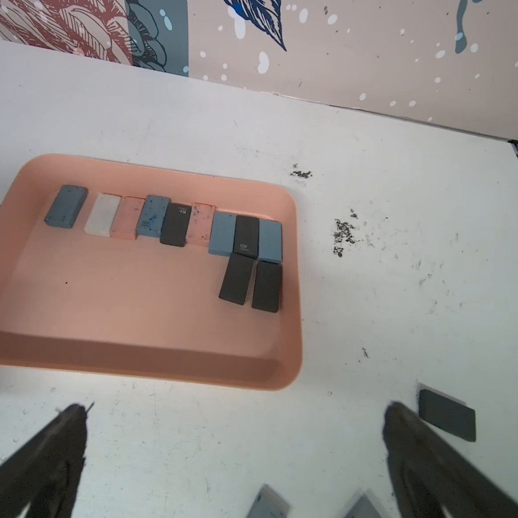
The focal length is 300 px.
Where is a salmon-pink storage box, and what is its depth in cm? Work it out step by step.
Position in the image: (113, 299)
Edge pixels: (117, 374), (136, 165)
Size in pixels = √((136 - 117)² + (374 - 165)²) = 210 px
True size ≈ 18.7 cm
Distance from the camera = focal length · true size / size in pixels = 300 · 18.7 / 210 = 26.7 cm
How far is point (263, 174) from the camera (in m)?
0.374
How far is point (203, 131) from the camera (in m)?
0.396
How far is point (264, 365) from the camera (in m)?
0.267
